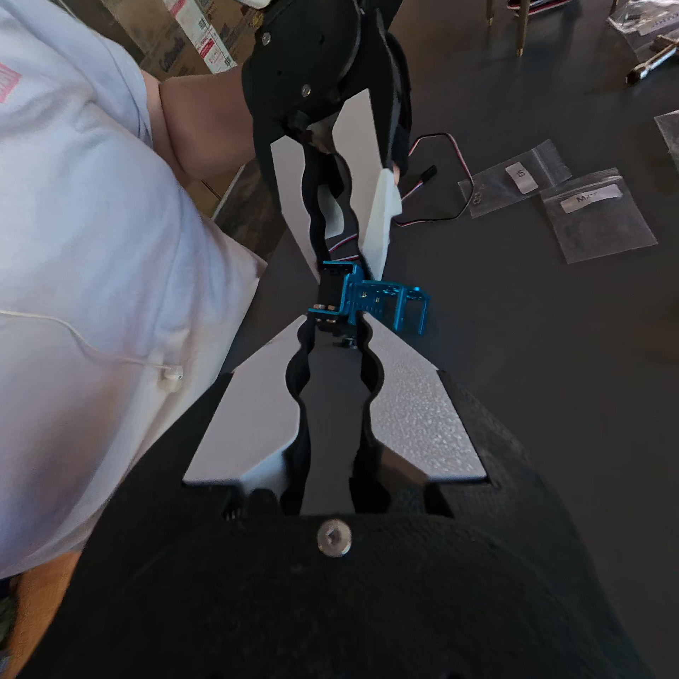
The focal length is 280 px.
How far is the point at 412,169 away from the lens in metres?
0.256

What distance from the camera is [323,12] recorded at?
14.7 centimetres

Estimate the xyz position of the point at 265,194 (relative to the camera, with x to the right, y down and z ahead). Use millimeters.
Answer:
(-575, -1123, 2210)

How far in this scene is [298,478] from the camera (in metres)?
0.189

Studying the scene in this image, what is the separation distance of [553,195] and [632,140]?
0.184ft

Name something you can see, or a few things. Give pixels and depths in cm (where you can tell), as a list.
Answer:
- servo [329, 290]: 17.1 cm
- blue brackets [382, 297]

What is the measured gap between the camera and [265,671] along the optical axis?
0.037 metres

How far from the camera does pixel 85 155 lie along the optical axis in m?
0.184

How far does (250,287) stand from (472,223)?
19.6 cm

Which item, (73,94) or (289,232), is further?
(289,232)

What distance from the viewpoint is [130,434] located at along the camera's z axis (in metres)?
0.197

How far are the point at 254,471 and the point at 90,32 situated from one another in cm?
38.6

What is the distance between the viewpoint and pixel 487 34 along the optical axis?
281 mm

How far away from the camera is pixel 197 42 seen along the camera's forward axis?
80.37 inches

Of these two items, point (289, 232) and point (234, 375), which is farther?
point (289, 232)

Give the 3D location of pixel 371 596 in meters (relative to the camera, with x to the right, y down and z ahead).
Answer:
(0.005, 0.039, 0.043)

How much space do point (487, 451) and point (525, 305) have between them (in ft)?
0.463

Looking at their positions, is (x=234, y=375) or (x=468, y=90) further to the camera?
(x=468, y=90)
